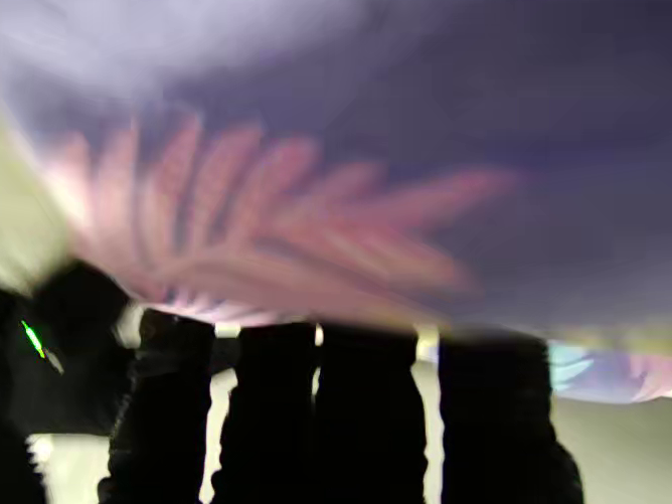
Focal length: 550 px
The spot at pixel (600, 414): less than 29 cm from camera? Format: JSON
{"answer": false}

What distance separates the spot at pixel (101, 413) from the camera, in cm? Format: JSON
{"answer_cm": 18.1}

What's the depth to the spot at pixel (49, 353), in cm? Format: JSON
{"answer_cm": 15.7}

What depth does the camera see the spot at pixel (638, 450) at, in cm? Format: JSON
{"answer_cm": 47.5}

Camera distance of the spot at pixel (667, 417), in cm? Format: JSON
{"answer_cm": 48.4}

